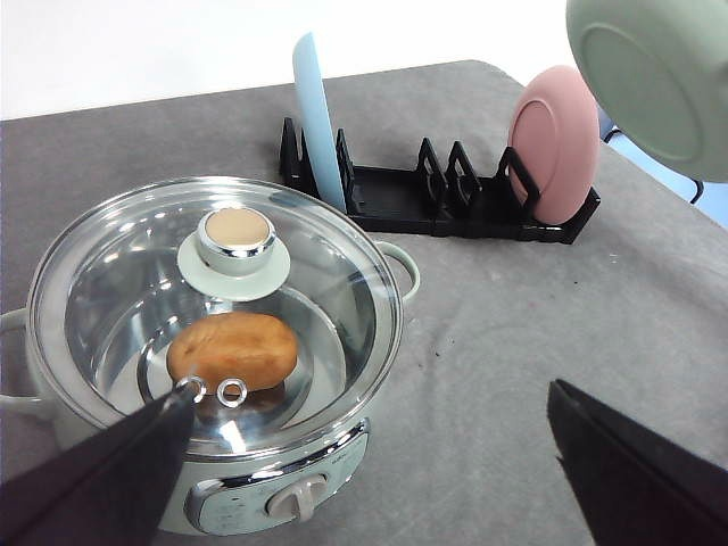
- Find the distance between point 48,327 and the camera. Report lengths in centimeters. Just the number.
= 31.6
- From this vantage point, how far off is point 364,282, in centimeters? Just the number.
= 41.5
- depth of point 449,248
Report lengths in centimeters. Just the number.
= 66.9
